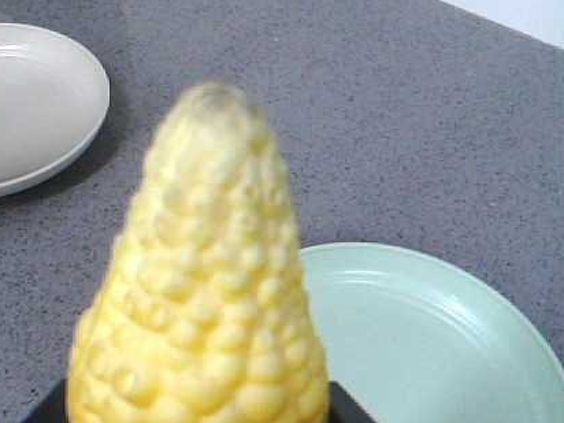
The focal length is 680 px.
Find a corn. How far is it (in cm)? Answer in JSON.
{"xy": [197, 371], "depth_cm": 8.5}
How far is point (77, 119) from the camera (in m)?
0.512
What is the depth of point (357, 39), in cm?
59.4
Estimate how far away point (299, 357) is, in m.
0.090
